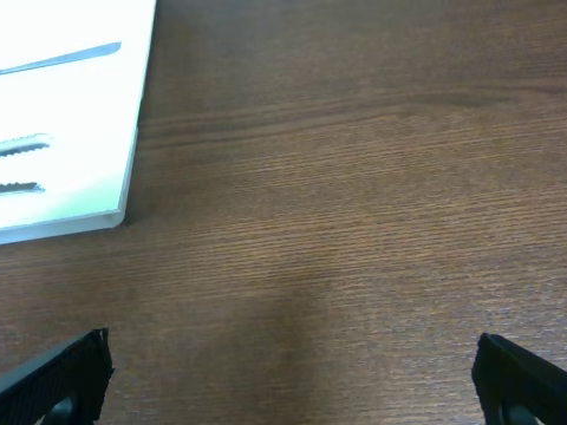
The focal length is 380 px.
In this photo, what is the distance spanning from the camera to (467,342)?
184 millimetres

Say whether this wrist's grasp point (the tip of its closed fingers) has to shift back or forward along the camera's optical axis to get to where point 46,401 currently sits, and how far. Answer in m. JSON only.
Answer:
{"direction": "back", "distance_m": 0.023}

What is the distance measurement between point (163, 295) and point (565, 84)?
0.940 feet

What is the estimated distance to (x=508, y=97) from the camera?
24.8 centimetres

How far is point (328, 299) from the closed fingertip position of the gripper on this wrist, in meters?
0.116

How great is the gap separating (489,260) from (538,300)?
0.094ft

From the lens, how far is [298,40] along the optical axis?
320 millimetres

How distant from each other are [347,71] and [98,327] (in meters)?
0.245

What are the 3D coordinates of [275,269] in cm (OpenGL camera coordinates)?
(-0.4, -3.3, -22.3)

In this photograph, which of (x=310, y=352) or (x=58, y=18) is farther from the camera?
(x=58, y=18)

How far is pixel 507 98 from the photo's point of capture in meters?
0.247

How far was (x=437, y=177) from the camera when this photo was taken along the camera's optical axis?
0.230m

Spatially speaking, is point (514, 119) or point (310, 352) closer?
point (310, 352)

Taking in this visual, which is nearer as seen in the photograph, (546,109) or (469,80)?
(546,109)

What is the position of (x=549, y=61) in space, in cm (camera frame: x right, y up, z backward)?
(18.0, 10.2, -25.4)

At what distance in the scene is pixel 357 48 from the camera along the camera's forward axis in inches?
11.82

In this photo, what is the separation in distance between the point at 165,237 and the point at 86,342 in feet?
0.549

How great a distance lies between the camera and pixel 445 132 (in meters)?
0.245

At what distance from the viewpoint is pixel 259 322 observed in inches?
8.26

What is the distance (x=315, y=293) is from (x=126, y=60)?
262 millimetres

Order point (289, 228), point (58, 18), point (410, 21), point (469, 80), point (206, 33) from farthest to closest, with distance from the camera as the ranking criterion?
point (58, 18) → point (206, 33) → point (410, 21) → point (469, 80) → point (289, 228)

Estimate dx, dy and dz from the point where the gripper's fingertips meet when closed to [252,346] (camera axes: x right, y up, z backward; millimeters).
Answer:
(-18, -37, -109)

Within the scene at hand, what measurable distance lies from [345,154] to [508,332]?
138mm

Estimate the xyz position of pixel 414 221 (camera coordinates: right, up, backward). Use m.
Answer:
(0.076, -0.005, -0.221)

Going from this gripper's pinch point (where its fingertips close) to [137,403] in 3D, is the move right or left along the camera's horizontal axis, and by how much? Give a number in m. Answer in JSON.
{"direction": "left", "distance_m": 0.078}

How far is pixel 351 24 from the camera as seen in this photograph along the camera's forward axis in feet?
1.037

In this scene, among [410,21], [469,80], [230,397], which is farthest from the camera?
[410,21]
